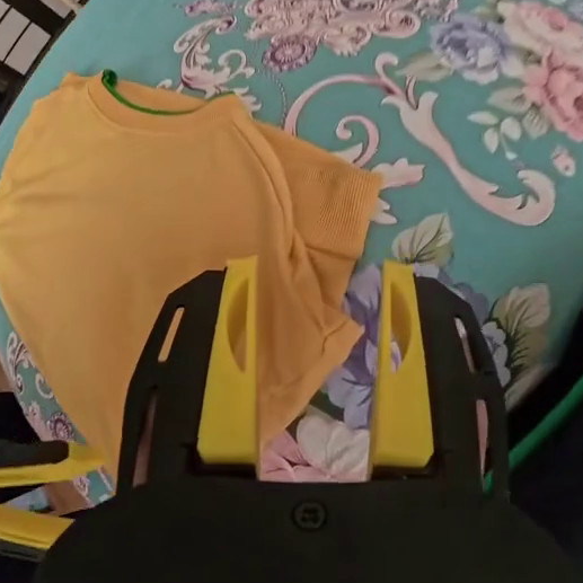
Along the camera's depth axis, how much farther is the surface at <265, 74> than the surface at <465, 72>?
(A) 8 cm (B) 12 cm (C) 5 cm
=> C
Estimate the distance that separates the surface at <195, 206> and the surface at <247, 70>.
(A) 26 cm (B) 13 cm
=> B
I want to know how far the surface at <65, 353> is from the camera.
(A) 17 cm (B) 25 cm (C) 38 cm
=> B
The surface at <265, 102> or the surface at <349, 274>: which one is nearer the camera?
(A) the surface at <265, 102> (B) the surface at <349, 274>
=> B
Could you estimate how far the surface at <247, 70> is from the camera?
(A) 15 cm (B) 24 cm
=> B
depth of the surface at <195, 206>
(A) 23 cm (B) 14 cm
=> A
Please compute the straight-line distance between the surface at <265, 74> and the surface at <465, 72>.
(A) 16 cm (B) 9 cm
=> A
